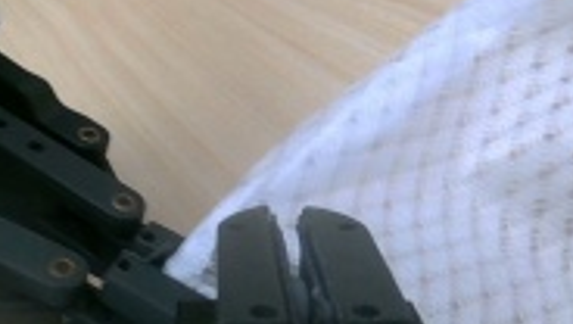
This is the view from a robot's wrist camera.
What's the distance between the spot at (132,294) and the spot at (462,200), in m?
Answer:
0.082m.
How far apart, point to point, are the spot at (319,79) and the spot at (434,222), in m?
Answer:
0.080m.
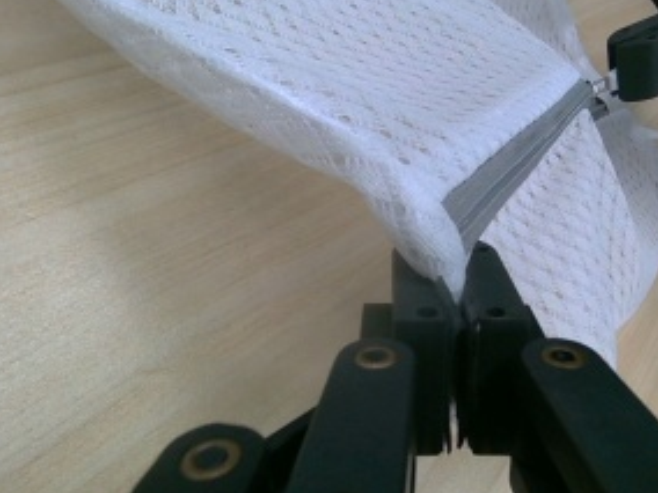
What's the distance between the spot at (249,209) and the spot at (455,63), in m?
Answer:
0.110m.
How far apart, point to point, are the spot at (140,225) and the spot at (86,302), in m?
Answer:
0.022m.
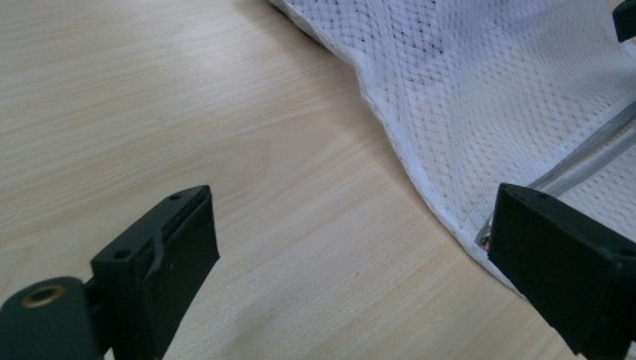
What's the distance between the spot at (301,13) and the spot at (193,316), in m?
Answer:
0.198m.
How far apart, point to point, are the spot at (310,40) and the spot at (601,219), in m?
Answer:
0.226m.
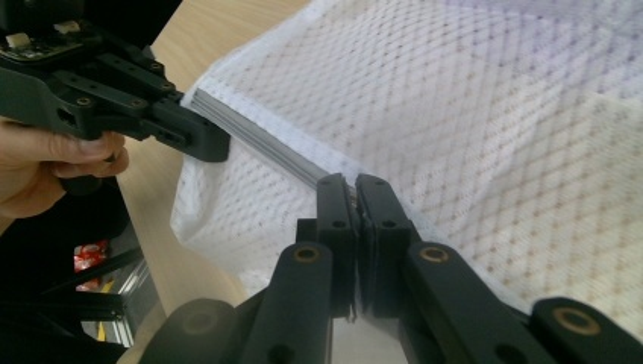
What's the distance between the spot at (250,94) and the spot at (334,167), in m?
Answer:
0.065m.
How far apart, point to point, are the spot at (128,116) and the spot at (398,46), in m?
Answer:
0.138m.
